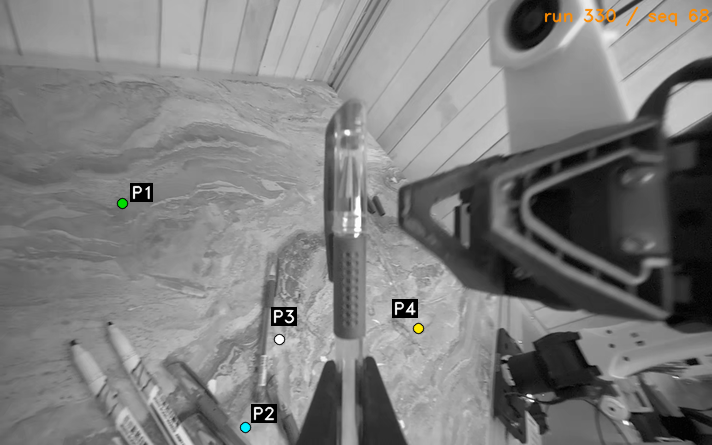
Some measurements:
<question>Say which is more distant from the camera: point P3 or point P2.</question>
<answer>Point P3</answer>
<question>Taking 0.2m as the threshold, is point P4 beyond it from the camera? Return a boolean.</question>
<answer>True</answer>
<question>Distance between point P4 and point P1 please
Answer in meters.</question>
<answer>0.412m</answer>
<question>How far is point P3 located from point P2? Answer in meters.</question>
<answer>0.074m</answer>
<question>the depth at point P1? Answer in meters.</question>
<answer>0.248m</answer>
